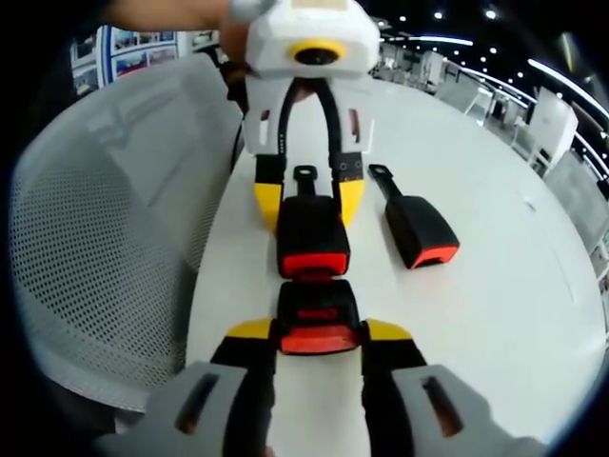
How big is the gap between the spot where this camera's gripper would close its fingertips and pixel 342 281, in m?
0.04

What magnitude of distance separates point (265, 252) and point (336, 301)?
7.7 centimetres

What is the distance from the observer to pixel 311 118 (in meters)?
0.38

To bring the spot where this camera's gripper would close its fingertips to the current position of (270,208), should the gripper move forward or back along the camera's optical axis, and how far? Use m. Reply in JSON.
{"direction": "forward", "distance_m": 0.035}

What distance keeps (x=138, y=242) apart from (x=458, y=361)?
0.28 metres

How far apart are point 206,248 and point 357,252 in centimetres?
13.5

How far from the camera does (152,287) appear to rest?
123mm

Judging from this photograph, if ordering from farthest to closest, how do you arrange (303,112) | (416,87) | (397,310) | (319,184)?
(416,87) > (303,112) > (319,184) > (397,310)

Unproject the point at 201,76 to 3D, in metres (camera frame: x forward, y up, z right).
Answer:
(0.201, 0.238, -0.166)

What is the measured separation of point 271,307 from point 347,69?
17.0 cm

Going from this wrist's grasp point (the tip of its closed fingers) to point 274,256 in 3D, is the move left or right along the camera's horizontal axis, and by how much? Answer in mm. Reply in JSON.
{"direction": "left", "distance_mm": 34}

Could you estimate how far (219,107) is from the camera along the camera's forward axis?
25.8cm

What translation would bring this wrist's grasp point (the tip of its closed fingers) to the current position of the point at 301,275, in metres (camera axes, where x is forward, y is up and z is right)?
(0.016, 0.032, -0.011)

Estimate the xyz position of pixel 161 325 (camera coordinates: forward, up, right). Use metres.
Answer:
(0.115, -0.073, -0.119)

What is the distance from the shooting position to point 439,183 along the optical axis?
250 mm

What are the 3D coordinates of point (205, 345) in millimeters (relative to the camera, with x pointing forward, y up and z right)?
(113, -80, -75)

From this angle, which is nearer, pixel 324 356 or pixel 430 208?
pixel 324 356

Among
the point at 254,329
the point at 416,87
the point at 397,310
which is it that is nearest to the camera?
the point at 254,329

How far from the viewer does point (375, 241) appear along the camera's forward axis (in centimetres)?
17.8

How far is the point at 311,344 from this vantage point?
102 millimetres

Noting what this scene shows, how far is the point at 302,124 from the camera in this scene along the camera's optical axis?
35.5 cm

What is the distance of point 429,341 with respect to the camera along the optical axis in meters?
0.12

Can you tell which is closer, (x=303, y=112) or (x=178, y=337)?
(x=178, y=337)

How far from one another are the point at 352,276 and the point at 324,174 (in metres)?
0.14

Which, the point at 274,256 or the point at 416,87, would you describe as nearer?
the point at 274,256

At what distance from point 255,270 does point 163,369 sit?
115mm

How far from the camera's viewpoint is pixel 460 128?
1.744ft
